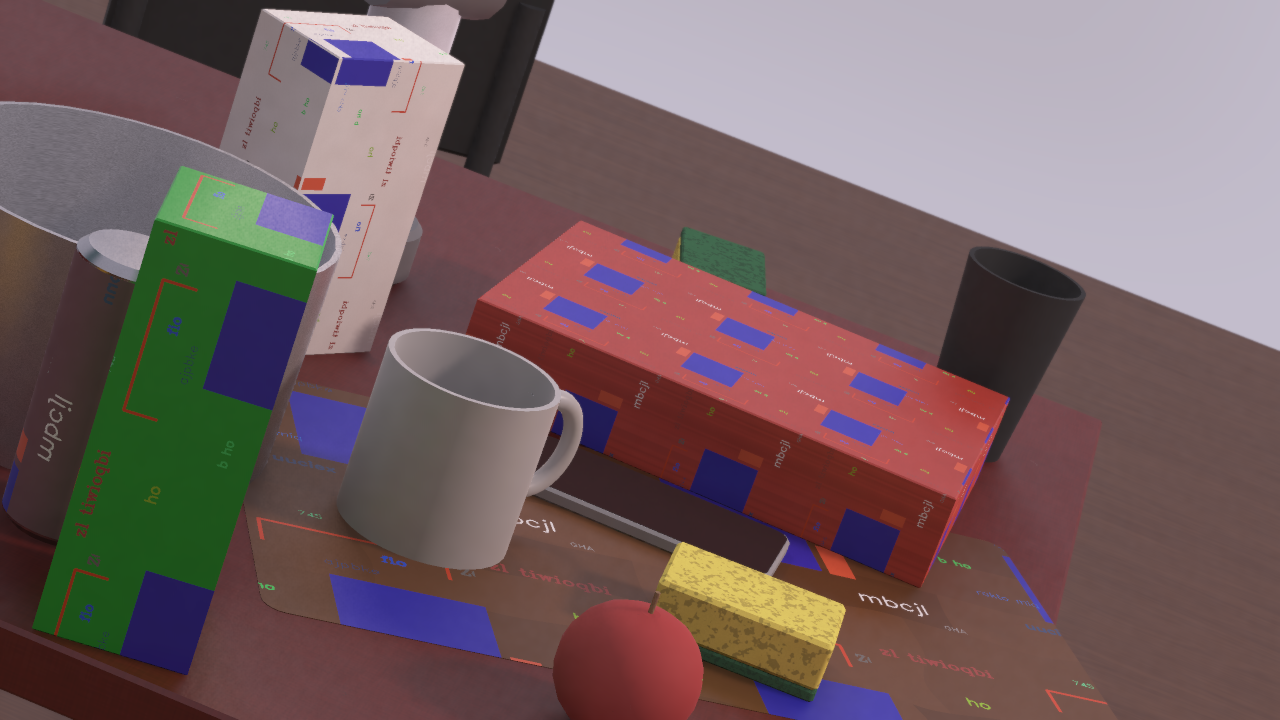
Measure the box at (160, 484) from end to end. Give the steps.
Real size ≈ 20.0 cm
Edges: (108, 651), (253, 189)
Apparent size = √((253 − 108)² + (651 − 189)²) = 484 px
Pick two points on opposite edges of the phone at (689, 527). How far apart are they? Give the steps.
Real size ≈ 12.1 cm
Edges: (562, 474), (778, 564)
Apparent size = √((778 − 562)² + (564 − 474)²) = 234 px
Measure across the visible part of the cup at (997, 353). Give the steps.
Real size ≈ 6.4 cm
Edges: (948, 327), (1042, 377)
Apparent size = √((1042 − 948)² + (377 − 327)²) = 106 px
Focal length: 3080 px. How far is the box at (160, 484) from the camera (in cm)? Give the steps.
Depth = focal length × real size / apparent size = 3080 × 20.0 / 484 = 127.3 cm
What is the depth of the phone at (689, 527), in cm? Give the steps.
Depth = focal length × real size / apparent size = 3080 × 12.1 / 234 = 159.3 cm
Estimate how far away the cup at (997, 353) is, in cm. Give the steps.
Depth = focal length × real size / apparent size = 3080 × 6.4 / 106 = 186.0 cm
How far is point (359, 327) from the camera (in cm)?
167.3
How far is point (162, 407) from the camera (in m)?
1.24
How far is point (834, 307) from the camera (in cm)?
533.9
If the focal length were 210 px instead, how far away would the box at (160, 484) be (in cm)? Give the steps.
Depth = focal length × real size / apparent size = 210 × 20.0 / 484 = 8.7 cm
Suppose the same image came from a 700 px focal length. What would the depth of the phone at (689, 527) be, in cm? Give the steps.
Depth = focal length × real size / apparent size = 700 × 12.1 / 234 = 36.2 cm
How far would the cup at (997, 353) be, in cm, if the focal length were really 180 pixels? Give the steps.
Depth = focal length × real size / apparent size = 180 × 6.4 / 106 = 10.9 cm
